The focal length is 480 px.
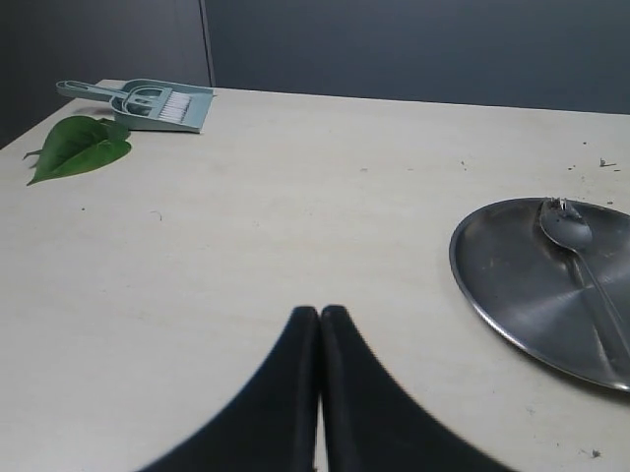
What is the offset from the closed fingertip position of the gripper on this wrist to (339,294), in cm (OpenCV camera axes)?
(1.8, 2.9, 24.5)

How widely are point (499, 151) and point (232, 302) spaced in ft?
1.17

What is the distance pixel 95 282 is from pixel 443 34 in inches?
30.09

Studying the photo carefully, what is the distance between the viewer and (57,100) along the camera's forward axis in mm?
1162

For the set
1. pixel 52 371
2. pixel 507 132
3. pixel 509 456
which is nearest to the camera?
pixel 509 456

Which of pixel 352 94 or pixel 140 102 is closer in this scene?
pixel 140 102

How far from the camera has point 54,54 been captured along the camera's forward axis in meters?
1.09

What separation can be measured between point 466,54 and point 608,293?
654 millimetres

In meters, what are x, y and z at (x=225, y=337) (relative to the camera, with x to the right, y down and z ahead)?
(-0.059, 0.084, 0.330)

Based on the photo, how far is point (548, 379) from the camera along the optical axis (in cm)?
31.0

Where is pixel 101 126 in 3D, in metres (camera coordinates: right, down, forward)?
(-0.242, -0.101, 0.558)

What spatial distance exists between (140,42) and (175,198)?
71.1 cm

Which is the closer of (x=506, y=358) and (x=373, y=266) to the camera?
(x=506, y=358)

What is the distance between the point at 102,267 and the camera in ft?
1.26

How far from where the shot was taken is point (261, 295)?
36.3 cm

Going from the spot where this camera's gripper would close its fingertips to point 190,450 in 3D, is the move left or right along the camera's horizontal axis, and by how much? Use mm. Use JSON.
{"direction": "left", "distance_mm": 17}

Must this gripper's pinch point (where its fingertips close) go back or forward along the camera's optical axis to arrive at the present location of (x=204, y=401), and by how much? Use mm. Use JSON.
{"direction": "forward", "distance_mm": 172}

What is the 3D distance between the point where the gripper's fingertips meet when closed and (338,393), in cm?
4.0

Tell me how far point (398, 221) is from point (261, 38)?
0.66m

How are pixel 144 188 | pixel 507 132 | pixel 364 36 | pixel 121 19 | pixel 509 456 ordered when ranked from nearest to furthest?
pixel 509 456 → pixel 144 188 → pixel 507 132 → pixel 364 36 → pixel 121 19

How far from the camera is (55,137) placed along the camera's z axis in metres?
0.52

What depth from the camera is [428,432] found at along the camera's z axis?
0.07m

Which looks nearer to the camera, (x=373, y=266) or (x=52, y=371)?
(x=52, y=371)

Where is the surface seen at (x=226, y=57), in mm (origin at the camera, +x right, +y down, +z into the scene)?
(-178, -324, 1006)

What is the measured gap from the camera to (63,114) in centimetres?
61.1

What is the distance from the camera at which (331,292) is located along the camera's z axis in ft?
1.20

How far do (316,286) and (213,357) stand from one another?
0.09 metres
